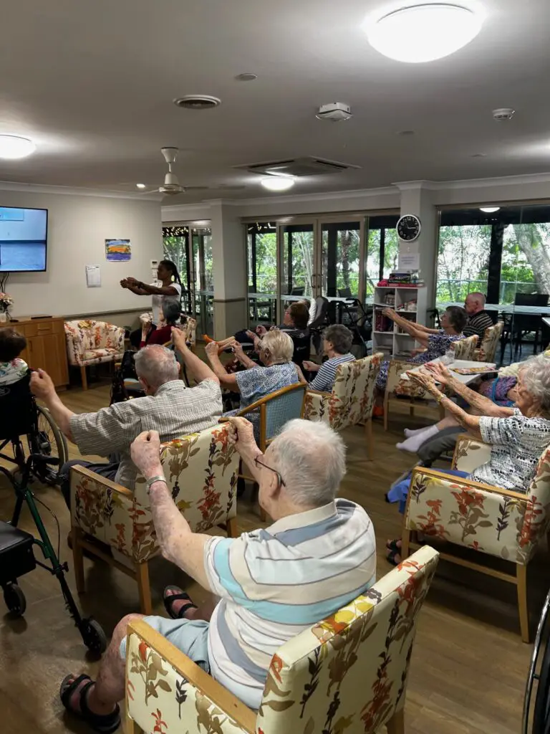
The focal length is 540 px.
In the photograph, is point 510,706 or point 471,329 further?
point 471,329

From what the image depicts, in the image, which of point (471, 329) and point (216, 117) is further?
point (471, 329)

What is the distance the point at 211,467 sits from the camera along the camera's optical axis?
227 cm

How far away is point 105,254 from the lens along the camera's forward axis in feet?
24.2

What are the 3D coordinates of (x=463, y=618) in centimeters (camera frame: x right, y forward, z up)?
(83, 237, -111)

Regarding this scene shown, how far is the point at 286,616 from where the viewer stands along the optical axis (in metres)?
1.15

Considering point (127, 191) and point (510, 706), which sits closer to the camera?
point (510, 706)

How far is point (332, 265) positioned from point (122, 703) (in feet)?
23.8

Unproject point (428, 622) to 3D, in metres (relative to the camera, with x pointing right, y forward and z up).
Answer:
(0.67, 2.34, -1.11)

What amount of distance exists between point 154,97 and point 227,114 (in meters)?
0.52

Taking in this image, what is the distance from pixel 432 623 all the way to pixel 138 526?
4.36ft

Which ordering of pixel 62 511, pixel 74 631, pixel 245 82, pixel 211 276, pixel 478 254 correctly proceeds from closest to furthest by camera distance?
pixel 74 631, pixel 245 82, pixel 62 511, pixel 478 254, pixel 211 276

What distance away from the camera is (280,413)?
3.23 metres

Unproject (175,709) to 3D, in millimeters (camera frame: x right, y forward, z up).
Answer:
(-231, 1254, -797)

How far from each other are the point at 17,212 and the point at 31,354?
5.50 feet

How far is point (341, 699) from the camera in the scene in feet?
3.77

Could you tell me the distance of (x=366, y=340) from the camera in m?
8.07

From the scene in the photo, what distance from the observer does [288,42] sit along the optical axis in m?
2.20

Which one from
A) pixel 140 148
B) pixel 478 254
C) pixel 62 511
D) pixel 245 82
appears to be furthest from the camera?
pixel 478 254

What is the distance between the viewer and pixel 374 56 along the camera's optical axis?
2.37m

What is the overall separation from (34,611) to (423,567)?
75.7 inches

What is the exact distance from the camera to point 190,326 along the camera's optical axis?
19.8ft

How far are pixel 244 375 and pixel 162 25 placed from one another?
5.99 ft
